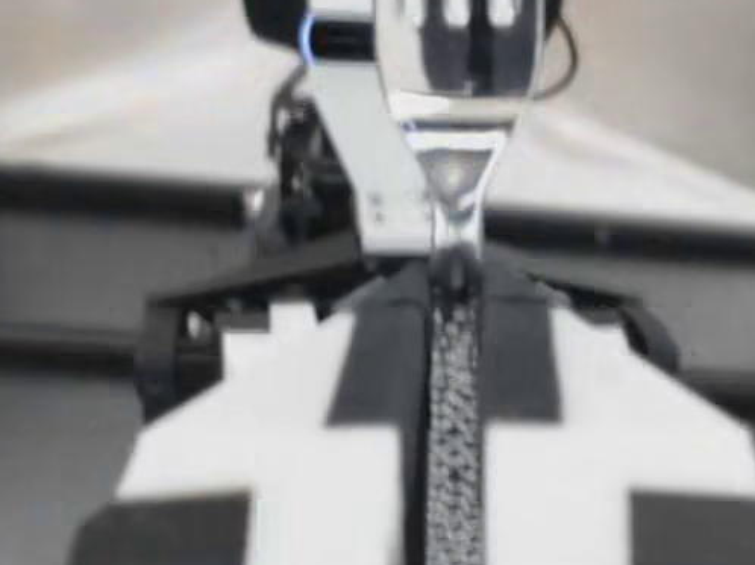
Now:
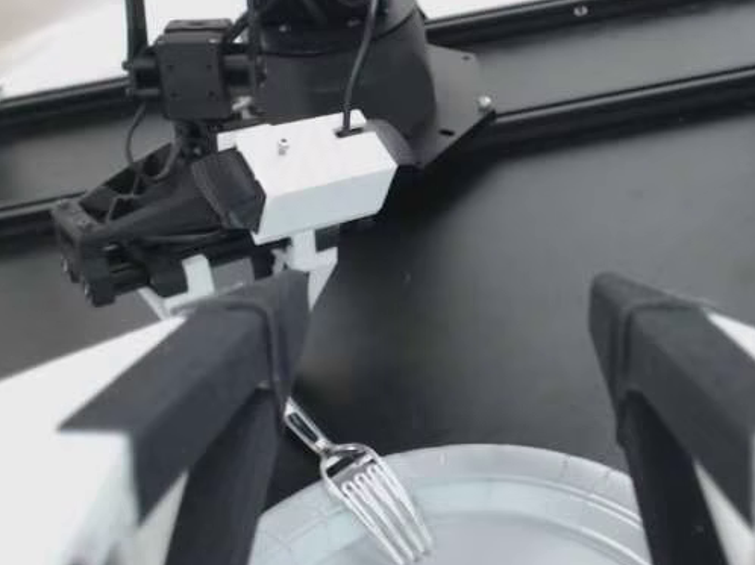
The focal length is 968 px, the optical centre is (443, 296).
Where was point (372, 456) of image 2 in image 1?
out of view
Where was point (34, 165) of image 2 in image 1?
[2, 259]
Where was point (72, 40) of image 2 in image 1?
[78, 106]
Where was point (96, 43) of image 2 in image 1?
[103, 116]
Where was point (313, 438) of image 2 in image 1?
out of view
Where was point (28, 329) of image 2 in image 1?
out of view
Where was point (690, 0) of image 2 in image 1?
[713, 254]
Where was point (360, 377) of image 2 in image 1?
out of view
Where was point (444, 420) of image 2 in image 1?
out of view
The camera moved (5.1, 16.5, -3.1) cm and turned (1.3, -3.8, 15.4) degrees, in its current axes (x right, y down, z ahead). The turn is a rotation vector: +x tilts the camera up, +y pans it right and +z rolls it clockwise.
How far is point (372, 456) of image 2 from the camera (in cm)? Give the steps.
In image 1: out of view, so can't triangulate
Depth by eye ≈ 45.6 cm
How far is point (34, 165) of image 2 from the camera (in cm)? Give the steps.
In image 1: (2, 259)
Lens distortion: small
Corrected for the turn = (2, 259) rotated by (-1.3, 3.8, -15.4) degrees = (85, 388)
Parallax in y = 388 − 165 = 223 px
Pixels from centre = 388 − 296 = 92 px
Depth = (focal length × move down − pixels from centre × move ahead) ÷ parallax = (968 × 16.5 − 92 × (-3.1)) ÷ 223 = (15972 − (-285.2)) ÷ 223 = 16257.2 ÷ 223 = 72.9 cm
